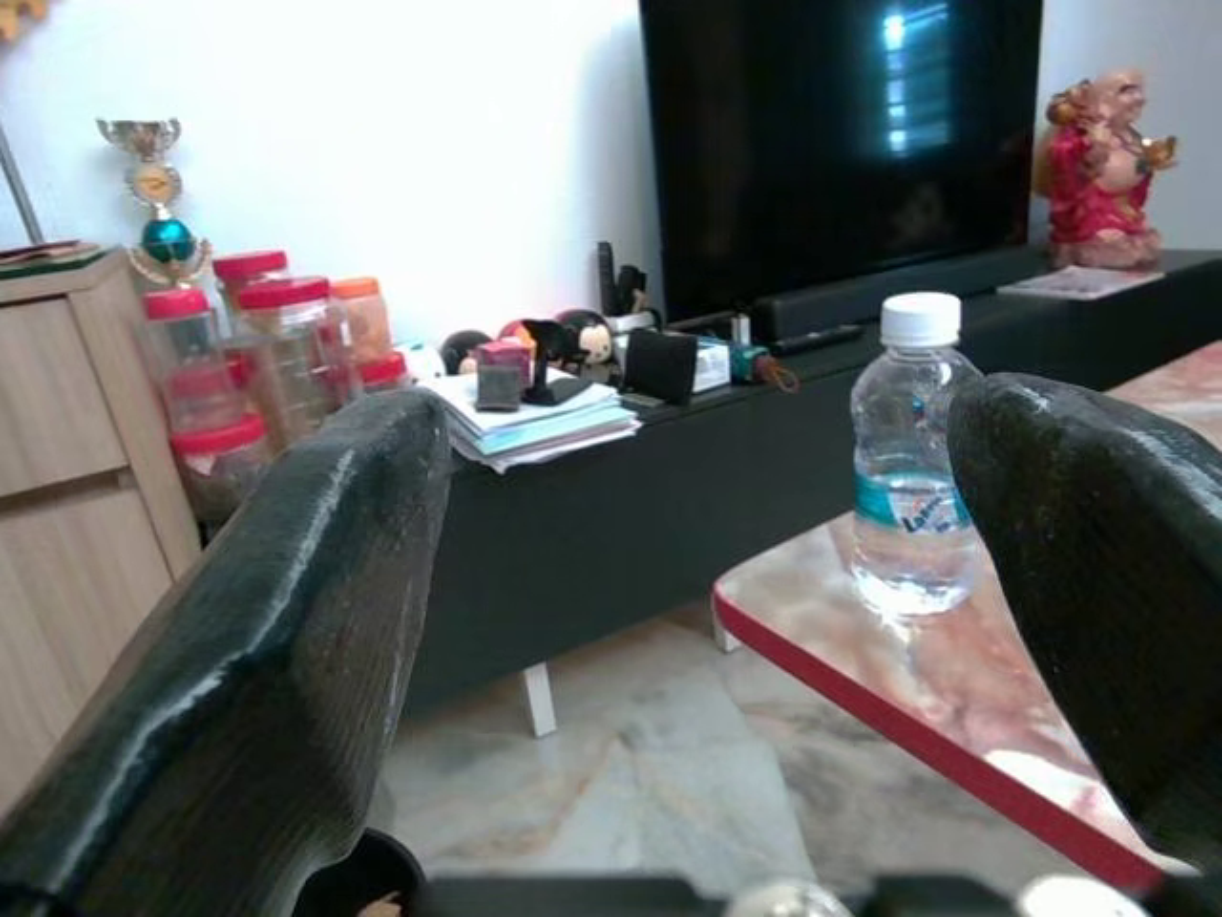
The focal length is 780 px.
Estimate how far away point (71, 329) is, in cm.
63.3
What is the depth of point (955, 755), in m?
0.257
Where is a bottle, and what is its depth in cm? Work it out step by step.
Pixel: (913, 535)
Edge pixels: (915, 293), (915, 614)
Size in the image = 614 - 293 = 321 px
Actual size ≈ 13.2 cm
Distance from the camera = focal length · actual size / size in the image = 780 · 13.2 / 321 = 32.1 cm
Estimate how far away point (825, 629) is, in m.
0.323
